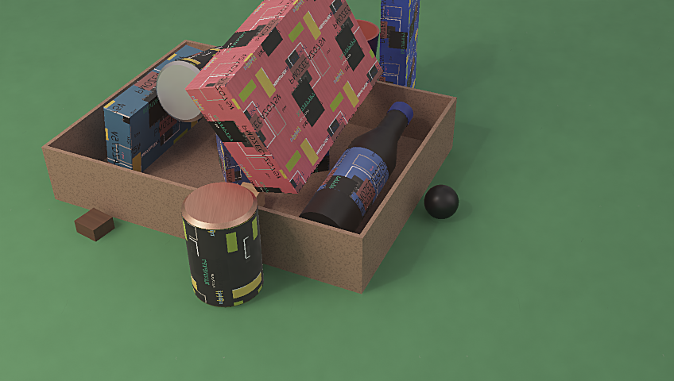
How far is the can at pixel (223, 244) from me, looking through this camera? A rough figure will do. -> About 31 in
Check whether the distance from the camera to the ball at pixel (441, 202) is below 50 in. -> Yep
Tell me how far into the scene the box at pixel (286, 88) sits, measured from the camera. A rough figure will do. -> About 34 in
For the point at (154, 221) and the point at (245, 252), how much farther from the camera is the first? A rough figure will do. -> About 5 in
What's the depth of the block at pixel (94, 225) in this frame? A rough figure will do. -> About 36 in
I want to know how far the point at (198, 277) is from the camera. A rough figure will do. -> About 32 in
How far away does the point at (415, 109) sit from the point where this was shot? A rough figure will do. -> About 42 in
